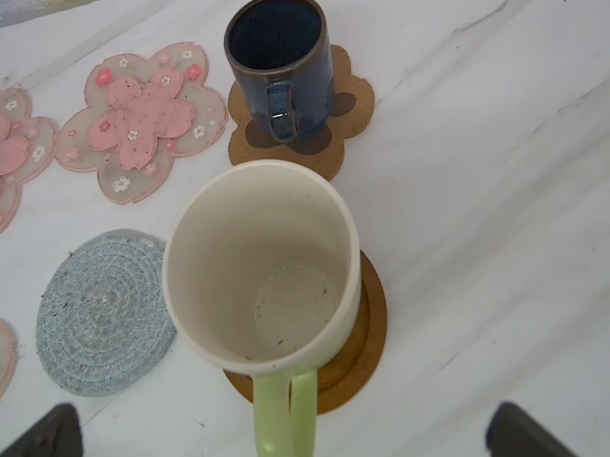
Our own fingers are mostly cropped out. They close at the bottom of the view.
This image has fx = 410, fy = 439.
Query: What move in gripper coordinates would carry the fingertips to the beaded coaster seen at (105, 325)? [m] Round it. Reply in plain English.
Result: In the end effector's own frame, reaching the beaded coaster seen at (105, 325) takes a move of 0.12 m left, 0.12 m down and 0.15 m forward.
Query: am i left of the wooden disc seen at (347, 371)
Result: yes
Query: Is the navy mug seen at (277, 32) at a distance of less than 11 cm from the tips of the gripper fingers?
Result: no
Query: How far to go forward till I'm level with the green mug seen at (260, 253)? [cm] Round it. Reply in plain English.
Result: In the pointing direction, the distance still to close between the jaws and the green mug seen at (260, 253) is 14 cm.
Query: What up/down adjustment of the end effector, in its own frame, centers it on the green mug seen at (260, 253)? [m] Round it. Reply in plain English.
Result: In the gripper frame, the vertical correction needed to align with the green mug seen at (260, 253) is 0.05 m down.
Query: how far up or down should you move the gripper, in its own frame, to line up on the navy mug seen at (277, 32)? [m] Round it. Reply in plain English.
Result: For the arm to point straight at the navy mug seen at (277, 32), its up/down shift in gripper coordinates is 0.05 m up.
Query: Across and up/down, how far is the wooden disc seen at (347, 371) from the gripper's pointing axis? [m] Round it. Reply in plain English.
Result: The in-plane displacement from the gripper axis to the wooden disc seen at (347, 371) amounts to 0.04 m right and 0.11 m down.
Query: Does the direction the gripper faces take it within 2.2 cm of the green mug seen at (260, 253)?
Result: no
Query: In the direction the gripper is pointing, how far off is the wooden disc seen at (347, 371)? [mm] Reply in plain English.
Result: The forward distance from the fingertips along the approach axis to the wooden disc seen at (347, 371) is 106 mm.
